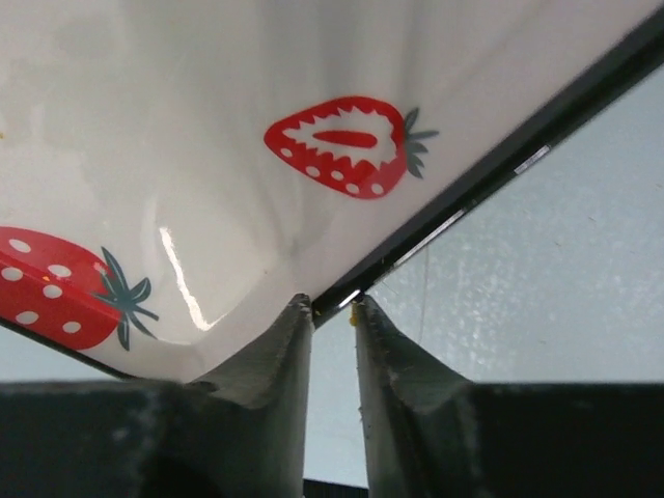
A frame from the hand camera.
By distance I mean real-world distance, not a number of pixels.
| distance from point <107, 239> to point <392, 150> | 110mm |
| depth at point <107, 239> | 164mm |
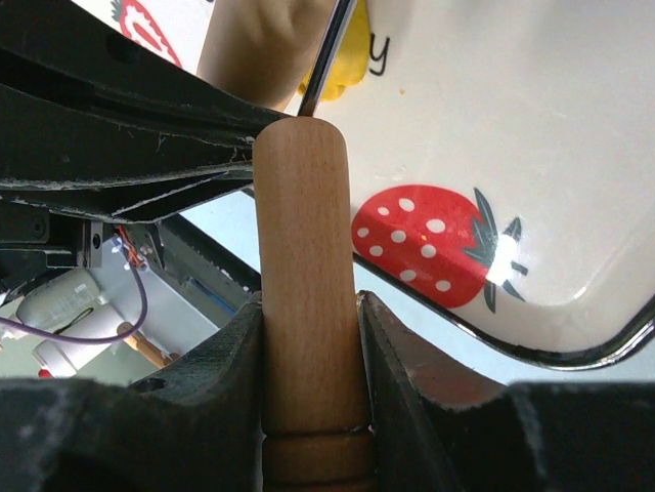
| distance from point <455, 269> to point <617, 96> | 99mm |
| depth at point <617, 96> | 128mm |
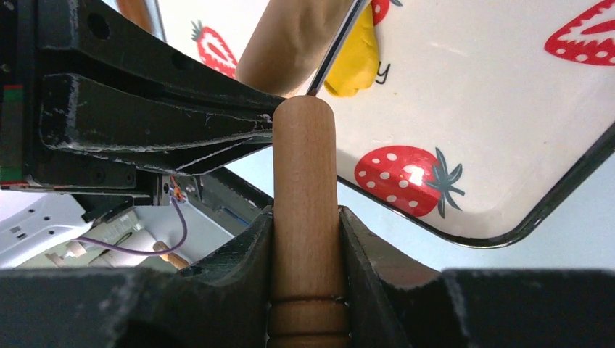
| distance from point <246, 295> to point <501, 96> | 178mm |
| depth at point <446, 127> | 209mm |
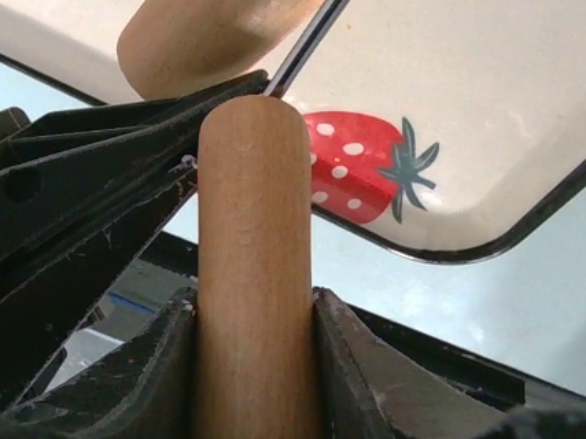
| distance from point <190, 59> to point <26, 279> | 77mm |
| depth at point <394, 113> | 267mm |
